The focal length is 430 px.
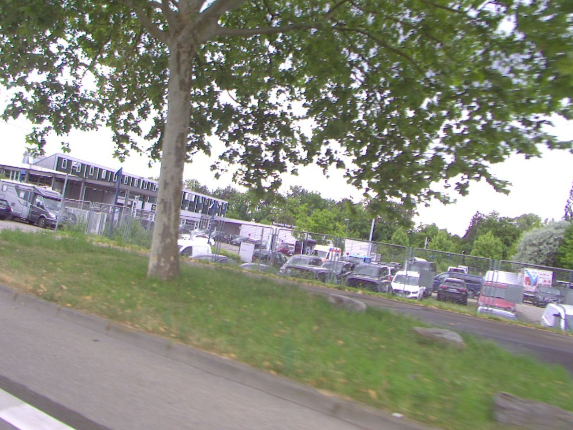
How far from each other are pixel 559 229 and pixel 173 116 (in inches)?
2216

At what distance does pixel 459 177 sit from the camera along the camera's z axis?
30.6ft

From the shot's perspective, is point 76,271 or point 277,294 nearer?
point 76,271

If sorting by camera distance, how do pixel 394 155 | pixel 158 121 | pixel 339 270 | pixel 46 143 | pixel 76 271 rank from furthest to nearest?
pixel 339 270, pixel 158 121, pixel 46 143, pixel 394 155, pixel 76 271

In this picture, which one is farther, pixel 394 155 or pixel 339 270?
pixel 339 270

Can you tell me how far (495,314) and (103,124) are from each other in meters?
12.6

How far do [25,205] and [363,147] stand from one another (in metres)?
27.9

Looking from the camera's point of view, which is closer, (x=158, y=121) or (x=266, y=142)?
(x=266, y=142)

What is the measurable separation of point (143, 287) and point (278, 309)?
2.36 meters

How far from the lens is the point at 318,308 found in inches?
320

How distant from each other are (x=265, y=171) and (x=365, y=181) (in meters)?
3.06

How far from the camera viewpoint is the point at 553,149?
765cm

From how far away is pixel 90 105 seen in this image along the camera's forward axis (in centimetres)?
1257

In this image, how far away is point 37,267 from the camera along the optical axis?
799 cm

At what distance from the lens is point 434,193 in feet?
34.2

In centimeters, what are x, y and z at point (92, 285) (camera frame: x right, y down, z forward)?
(-317, 110, 687)

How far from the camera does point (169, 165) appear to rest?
8178mm

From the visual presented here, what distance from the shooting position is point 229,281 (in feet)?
30.5

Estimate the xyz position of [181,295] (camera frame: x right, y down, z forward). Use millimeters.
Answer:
(-1745, 1289, 7079)

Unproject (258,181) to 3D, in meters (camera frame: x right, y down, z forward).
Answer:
(-0.80, -0.88, 12.13)

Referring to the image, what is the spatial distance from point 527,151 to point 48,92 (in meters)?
11.1

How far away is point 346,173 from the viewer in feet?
38.2

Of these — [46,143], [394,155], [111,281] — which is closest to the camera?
[111,281]
